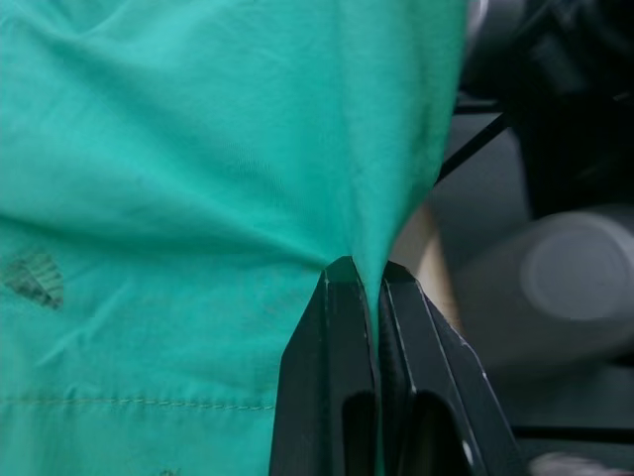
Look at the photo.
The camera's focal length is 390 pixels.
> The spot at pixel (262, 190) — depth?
10.3 cm.
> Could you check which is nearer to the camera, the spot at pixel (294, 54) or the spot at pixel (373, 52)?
The spot at pixel (373, 52).
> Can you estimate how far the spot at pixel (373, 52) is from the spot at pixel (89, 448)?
11.2 cm.
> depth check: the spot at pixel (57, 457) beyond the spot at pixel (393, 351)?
Yes.
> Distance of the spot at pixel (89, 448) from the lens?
9.4 cm.
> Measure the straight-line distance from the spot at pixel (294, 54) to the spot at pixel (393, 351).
7.9 cm.
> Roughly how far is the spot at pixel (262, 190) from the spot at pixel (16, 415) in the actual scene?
8.4 cm.
